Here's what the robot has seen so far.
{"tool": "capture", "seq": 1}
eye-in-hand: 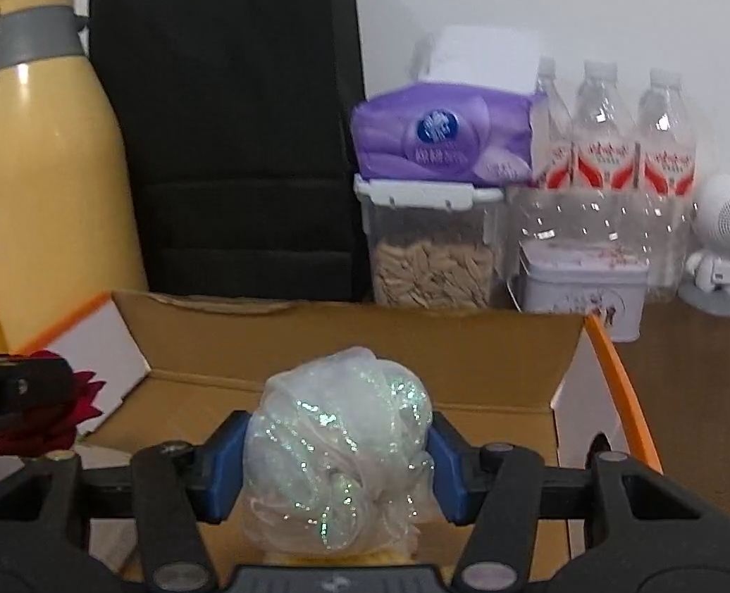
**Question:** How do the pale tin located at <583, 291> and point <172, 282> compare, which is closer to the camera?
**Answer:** The pale tin located at <583, 291>.

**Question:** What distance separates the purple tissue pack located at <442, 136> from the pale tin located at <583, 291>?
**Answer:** 6.5in.

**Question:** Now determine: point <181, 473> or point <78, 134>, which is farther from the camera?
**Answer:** Point <78, 134>.

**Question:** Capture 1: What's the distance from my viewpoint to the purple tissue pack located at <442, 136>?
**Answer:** 14.3in.

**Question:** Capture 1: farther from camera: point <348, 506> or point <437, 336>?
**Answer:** Point <437, 336>.

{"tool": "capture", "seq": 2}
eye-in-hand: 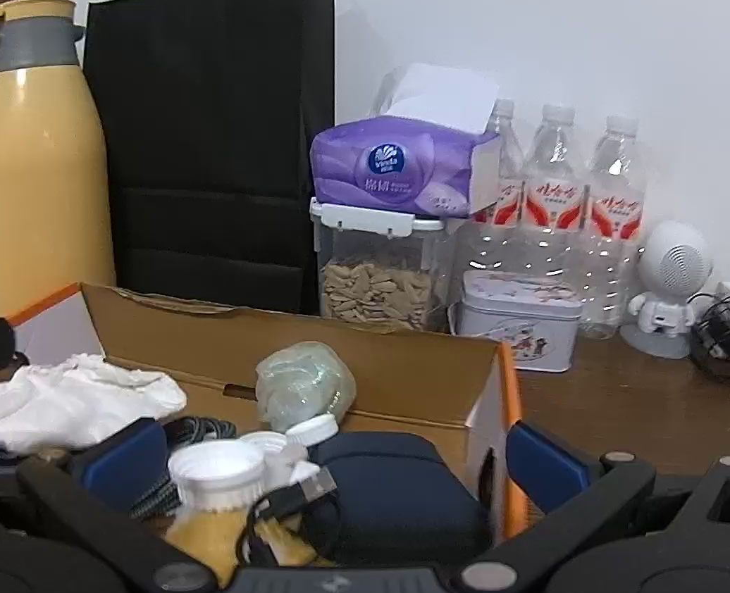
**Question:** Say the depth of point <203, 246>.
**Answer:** 19.3in.

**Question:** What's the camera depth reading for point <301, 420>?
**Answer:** 11.8in.

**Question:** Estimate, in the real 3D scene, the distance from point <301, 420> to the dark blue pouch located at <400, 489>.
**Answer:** 4.6in.

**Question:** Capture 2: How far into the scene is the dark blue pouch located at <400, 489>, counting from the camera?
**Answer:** 7.8in.

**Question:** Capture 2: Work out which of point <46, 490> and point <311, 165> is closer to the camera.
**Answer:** Point <46, 490>.

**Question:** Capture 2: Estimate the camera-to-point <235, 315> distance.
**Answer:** 14.1in.

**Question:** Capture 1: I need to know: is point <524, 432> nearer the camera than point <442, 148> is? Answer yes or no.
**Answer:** Yes.

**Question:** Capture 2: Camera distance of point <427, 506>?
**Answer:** 7.4in.

